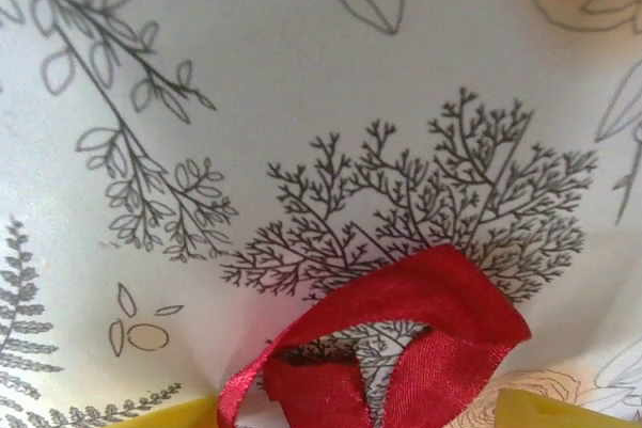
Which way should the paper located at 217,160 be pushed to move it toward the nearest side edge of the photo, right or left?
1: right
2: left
2
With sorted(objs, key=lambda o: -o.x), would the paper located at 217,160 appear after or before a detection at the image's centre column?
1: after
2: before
1
